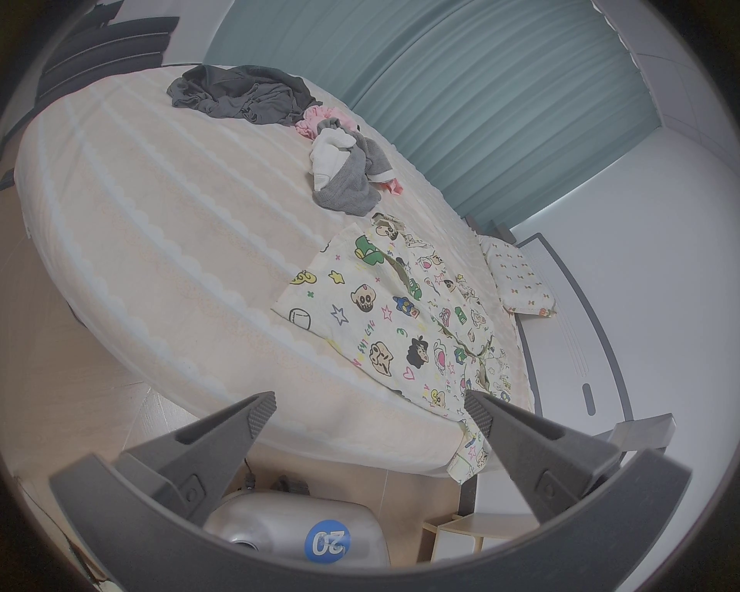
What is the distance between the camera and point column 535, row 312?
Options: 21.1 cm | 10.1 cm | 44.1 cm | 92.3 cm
92.3 cm
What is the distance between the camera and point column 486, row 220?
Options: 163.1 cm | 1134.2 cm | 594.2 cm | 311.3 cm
163.1 cm
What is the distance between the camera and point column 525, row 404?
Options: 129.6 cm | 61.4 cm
61.4 cm
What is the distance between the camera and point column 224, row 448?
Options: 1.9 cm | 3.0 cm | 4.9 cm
4.9 cm
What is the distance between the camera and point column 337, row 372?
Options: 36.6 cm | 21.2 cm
21.2 cm
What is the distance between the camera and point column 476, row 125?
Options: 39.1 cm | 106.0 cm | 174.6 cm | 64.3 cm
106.0 cm
